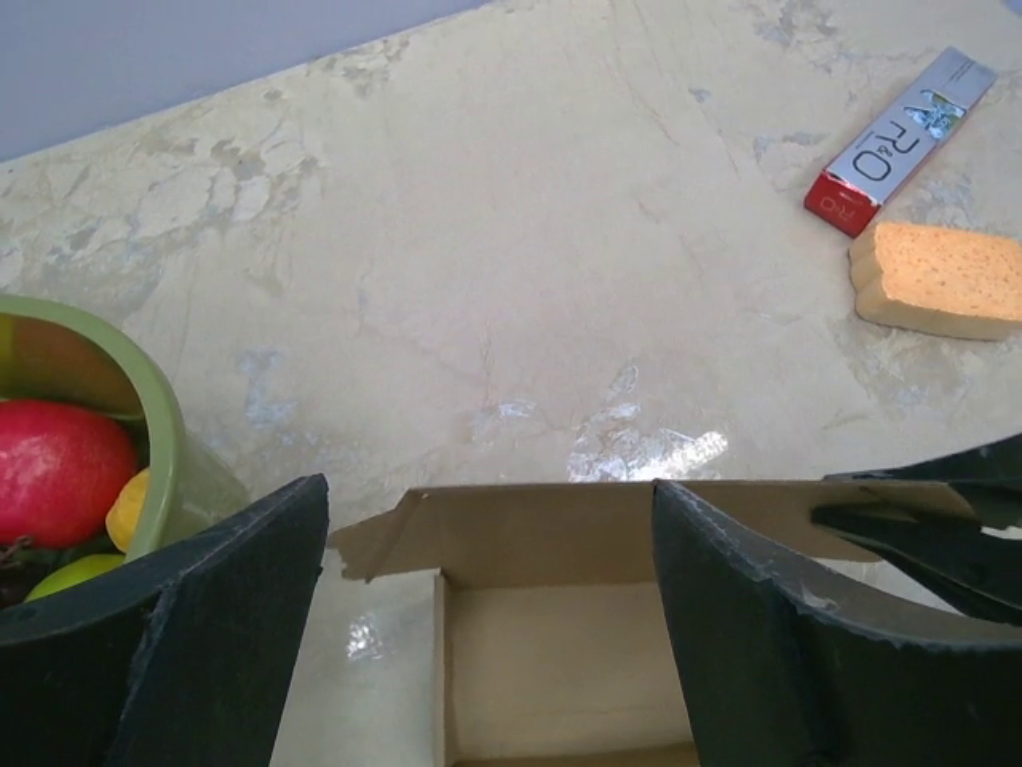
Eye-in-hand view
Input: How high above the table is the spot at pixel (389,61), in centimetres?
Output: It's 0.0 cm up.
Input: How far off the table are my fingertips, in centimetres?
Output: The drop is 23.3 cm.
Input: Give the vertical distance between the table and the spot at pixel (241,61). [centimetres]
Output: It's 1.7 cm up.
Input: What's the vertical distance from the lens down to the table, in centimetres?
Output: The camera is at 37.9 cm.
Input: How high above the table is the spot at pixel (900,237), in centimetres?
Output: Its height is 3.3 cm.
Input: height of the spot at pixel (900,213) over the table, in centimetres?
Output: Its height is 0.0 cm.
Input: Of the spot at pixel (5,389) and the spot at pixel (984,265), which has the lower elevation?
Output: It's the spot at pixel (984,265).
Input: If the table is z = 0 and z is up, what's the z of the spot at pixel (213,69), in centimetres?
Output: Its height is 1.8 cm.
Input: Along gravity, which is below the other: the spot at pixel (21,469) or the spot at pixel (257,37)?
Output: The spot at pixel (257,37) is lower.
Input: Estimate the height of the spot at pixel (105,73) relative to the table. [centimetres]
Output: Its height is 4.0 cm.
